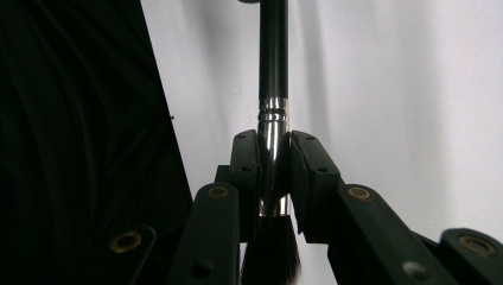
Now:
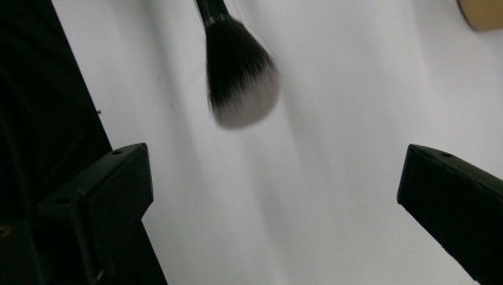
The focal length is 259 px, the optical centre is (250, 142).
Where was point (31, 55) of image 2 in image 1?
[111, 53]
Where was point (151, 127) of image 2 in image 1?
[222, 141]
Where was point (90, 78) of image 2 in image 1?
[170, 87]
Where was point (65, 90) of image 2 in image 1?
[136, 89]
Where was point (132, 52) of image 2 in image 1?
[213, 65]
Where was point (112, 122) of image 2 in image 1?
[184, 132]
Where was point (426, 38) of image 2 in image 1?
out of view
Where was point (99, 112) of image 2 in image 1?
[172, 117]
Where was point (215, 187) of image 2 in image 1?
hidden
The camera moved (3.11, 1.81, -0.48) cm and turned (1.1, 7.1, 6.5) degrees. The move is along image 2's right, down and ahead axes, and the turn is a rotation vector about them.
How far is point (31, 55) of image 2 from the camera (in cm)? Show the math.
Same point in image 1: (111, 53)
Lens distortion: small
Without the rotation = (111, 53) rotated by (-1.1, -7.1, -6.5) degrees = (58, 71)
Shift in x = 58 − 31 = 27 px
Pixels from centre = 58 − 250 = -192 px
Depth = (focal length × move right − pixels from centre × move ahead) ÷ shift = (259 × 3.11 − (-192) × (-0.48)) ÷ 27 = (805.49 − 92.16) ÷ 27 = 713.33 ÷ 27 = 26.4 cm
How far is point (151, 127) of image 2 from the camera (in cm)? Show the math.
Same point in image 1: (222, 141)
Lens distortion: small
Without the rotation = (222, 141) rotated by (-1.1, -7.1, -6.5) degrees = (189, 151)
Shift in x = 189 − 151 = 38 px
Pixels from centre = 189 − 250 = -61 px
Depth = (focal length × move right − pixels from centre × move ahead) ÷ shift = (259 × 3.11 − (-61) × (-0.48)) ÷ 38 = (805.49 − 29.28) ÷ 38 = 776.21 ÷ 38 = 20.4 cm
